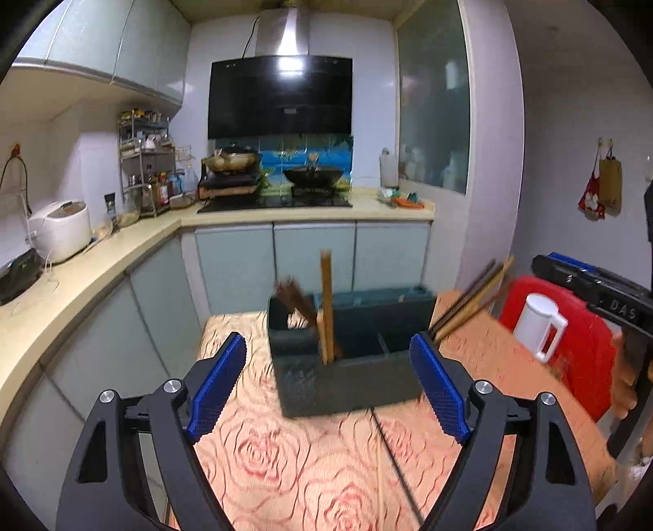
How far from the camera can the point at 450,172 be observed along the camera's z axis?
95.2 cm

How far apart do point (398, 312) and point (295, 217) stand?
2.745ft

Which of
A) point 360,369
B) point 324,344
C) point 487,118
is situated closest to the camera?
point 324,344

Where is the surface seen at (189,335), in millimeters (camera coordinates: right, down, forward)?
(-657, 310, 1053)

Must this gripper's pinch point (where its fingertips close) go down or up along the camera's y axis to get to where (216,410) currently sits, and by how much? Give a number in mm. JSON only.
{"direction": "down", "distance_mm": 17}

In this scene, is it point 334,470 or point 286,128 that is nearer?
point 334,470

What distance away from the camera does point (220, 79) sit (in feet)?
3.46

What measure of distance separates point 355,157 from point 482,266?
1017mm

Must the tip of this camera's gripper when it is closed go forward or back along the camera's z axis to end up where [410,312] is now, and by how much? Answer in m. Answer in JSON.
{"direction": "forward", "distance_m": 0.174}

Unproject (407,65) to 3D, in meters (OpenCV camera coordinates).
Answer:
(0.504, -1.266, 1.100)

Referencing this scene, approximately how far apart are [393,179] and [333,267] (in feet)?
2.45

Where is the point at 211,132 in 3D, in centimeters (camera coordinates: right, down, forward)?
(-66.7, -80.8, 119.5)

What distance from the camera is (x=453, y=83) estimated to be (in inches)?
30.13

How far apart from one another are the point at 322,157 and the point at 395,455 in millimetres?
1547

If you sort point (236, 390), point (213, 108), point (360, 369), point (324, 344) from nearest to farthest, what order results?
point (324, 344)
point (360, 369)
point (236, 390)
point (213, 108)

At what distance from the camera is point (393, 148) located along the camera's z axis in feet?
4.88

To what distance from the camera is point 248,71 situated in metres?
1.06

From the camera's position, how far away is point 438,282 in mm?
1121

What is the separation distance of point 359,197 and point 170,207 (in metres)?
1.10

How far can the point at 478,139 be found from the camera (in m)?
0.72

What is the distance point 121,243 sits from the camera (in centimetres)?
68.7

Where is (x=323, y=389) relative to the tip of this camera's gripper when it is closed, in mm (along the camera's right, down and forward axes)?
(-3, 109, 153)

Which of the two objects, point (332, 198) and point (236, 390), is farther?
point (332, 198)

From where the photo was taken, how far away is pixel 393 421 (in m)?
0.30

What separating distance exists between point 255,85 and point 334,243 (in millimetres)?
1038

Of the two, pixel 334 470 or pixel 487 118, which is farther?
pixel 487 118

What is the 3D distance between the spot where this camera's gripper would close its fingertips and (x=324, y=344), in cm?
10.6
